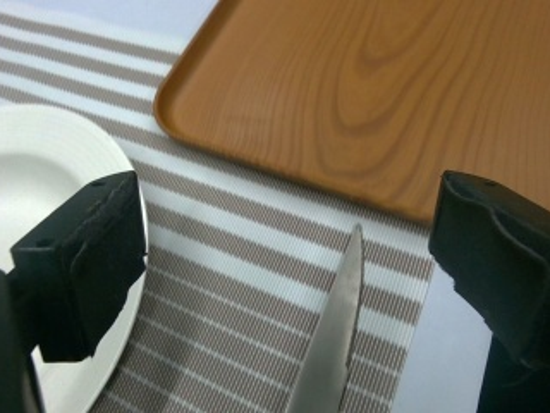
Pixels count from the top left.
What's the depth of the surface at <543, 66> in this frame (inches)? I'd estimate 9.0 in.
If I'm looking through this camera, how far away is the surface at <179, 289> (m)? Close to 0.196 m.
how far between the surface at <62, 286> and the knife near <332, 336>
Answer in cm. Approximately 13.6 cm.
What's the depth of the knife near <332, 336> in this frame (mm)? Depth: 176 mm.
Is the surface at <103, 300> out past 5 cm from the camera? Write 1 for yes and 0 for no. 1
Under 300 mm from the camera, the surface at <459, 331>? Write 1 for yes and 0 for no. 1
